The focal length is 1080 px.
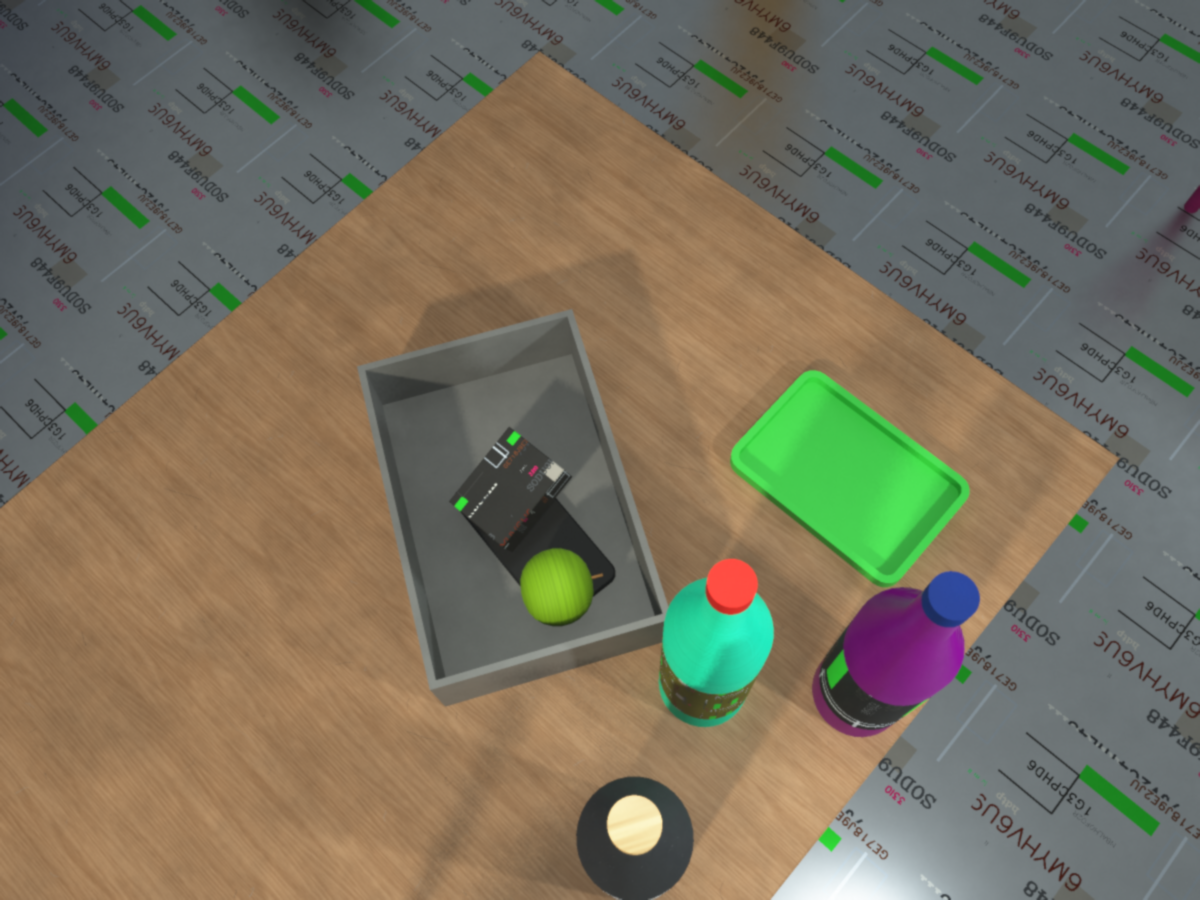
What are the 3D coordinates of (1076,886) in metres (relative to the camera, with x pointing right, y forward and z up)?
(0.738, 1.665, -0.676)

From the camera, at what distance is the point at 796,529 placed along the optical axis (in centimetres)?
96.8

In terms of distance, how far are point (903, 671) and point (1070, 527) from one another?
1.341 m

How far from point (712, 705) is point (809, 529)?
222 millimetres

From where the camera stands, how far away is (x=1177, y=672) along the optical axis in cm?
178.9

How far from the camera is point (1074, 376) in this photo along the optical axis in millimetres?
2008

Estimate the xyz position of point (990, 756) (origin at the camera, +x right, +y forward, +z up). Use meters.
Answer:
(0.634, 1.745, -0.497)

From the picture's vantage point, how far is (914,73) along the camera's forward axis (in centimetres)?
230.2

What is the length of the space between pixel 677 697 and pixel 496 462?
26.3cm

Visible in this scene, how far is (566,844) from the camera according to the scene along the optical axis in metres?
0.869

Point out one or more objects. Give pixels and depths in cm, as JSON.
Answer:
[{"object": "tray", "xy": [849, 477], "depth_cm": 98.3}]

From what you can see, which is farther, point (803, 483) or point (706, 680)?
point (803, 483)

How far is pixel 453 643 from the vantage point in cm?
93.4

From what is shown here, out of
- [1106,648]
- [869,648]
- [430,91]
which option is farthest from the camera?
[430,91]

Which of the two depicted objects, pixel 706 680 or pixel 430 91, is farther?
pixel 430 91

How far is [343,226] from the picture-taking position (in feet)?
3.650

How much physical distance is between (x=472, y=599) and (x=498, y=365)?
0.738ft

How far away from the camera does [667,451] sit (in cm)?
100.2
